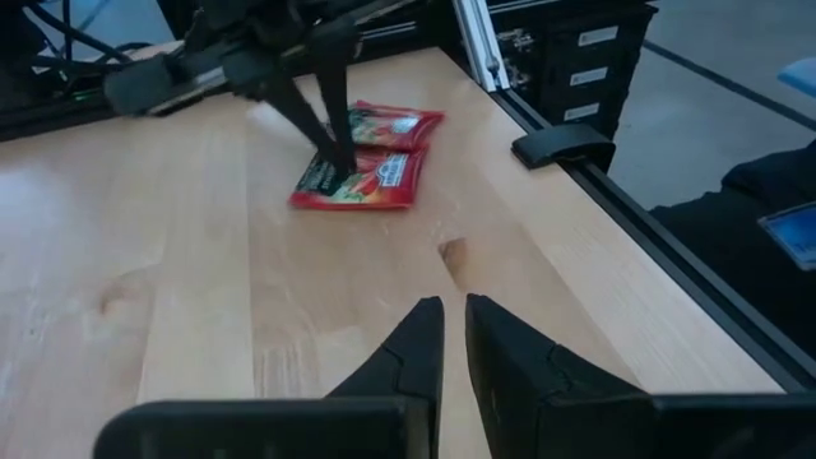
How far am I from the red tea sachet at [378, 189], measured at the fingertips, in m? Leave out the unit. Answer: 0.141
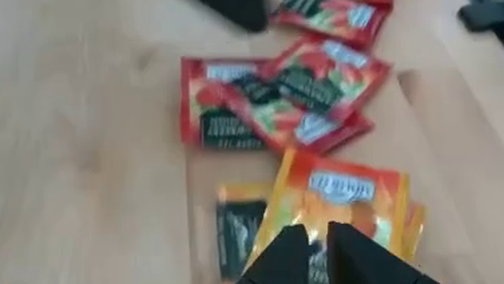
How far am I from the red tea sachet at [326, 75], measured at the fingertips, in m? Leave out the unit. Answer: 0.181
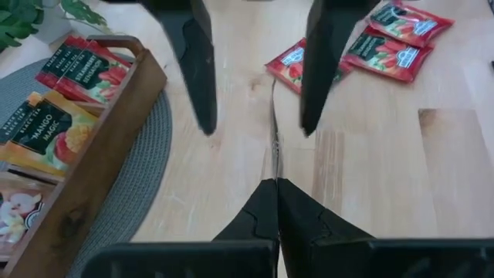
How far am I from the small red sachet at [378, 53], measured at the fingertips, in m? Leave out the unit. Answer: 0.238
